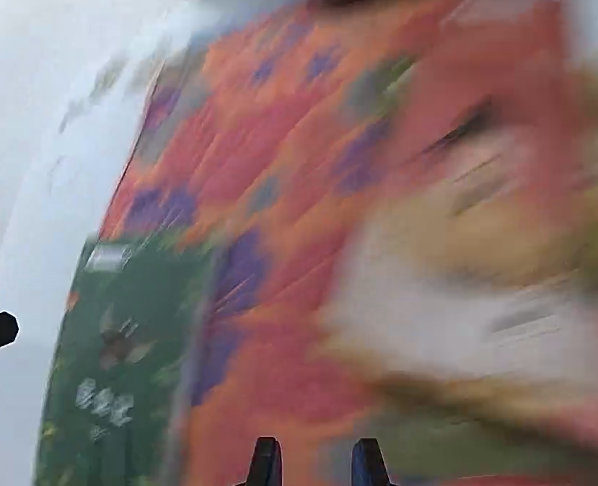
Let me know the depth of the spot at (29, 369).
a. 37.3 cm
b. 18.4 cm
a. 37.3 cm
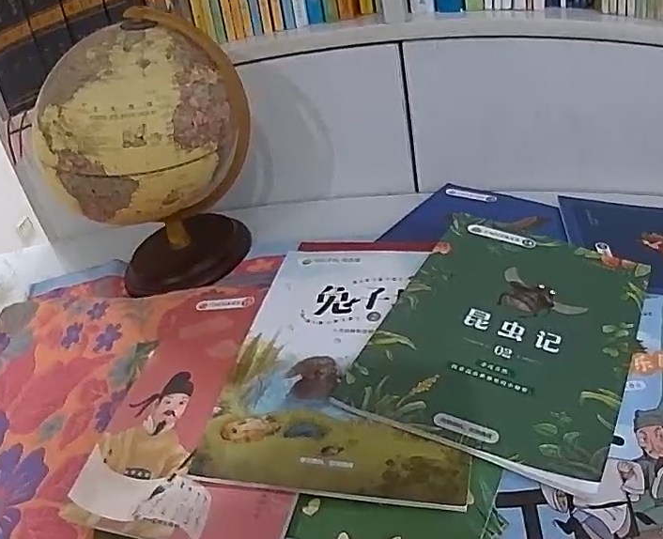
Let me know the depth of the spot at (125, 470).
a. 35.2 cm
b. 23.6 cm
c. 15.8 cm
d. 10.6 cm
a. 35.2 cm
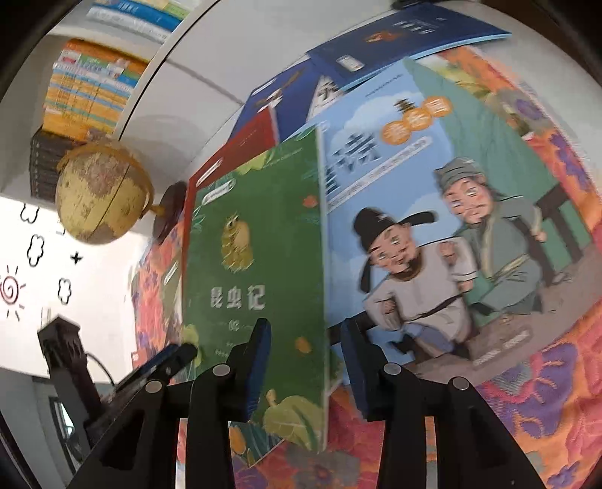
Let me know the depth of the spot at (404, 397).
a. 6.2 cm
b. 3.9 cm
a. 6.2 cm
